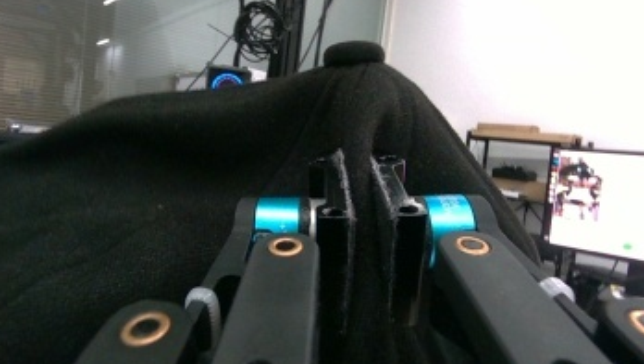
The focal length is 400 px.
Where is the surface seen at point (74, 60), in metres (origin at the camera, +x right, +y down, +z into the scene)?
(-1.322, -0.654, 2.081)

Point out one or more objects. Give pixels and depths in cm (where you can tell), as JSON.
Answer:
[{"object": "washed-out white wall", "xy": [567, 30], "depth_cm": 268.6}, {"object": "monitor", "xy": [626, 196], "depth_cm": 135.6}, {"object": "dark cloth", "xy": [104, 215]}]

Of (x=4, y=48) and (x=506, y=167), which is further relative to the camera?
(x=506, y=167)

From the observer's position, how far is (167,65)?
7.959ft

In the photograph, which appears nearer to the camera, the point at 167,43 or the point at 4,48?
the point at 4,48

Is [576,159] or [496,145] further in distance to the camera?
[496,145]

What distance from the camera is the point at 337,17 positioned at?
3.219m

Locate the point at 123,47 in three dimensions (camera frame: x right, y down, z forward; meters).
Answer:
(-1.139, -0.774, 2.236)

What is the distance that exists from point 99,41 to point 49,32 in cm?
23.6

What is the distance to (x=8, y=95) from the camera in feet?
6.265

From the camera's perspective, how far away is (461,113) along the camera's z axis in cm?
319.0

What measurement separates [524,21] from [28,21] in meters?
3.086

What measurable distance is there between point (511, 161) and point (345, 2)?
5.979ft

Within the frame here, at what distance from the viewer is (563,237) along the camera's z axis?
1.467 metres

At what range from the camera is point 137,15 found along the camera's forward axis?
2264 mm

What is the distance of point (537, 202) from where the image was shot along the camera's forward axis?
2807 mm

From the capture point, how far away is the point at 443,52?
10.796 ft

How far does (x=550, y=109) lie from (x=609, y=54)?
0.457 metres
